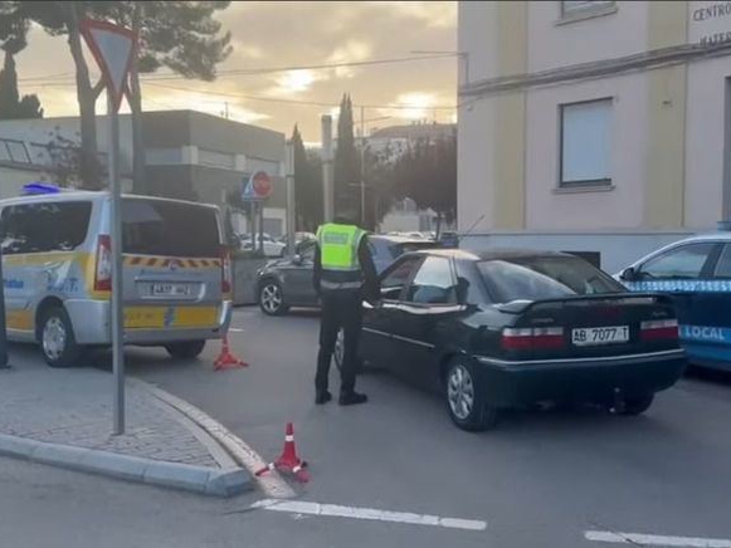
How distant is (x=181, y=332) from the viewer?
10.3 meters

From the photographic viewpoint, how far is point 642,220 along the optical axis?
16479 millimetres

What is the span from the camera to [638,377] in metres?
7.03

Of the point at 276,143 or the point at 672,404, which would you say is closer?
the point at 672,404

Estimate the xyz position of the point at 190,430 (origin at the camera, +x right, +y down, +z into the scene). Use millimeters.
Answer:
(-1353, 1213, 7086)

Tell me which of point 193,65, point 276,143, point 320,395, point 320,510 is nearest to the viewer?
point 320,510

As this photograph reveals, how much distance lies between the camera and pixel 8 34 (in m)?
15.8

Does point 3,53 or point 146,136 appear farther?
point 146,136

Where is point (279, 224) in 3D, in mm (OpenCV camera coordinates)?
(-5871, -3415, 62713)

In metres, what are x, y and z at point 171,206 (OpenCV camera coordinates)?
(-2.17, -0.75, 10.26)

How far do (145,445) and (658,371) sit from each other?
3.96 meters

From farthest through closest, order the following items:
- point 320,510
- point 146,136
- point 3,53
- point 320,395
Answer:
point 146,136
point 3,53
point 320,395
point 320,510

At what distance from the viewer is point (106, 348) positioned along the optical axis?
1115 centimetres

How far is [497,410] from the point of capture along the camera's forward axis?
23.8ft

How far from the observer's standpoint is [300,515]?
17.6ft

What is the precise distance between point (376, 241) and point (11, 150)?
90.9ft

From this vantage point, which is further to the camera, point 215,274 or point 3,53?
point 3,53

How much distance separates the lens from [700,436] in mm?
7235

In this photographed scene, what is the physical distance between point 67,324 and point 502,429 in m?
5.13

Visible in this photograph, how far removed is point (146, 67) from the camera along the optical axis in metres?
19.4

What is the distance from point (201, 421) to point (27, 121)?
102 feet

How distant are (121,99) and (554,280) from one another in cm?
372

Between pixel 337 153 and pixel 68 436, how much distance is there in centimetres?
5029
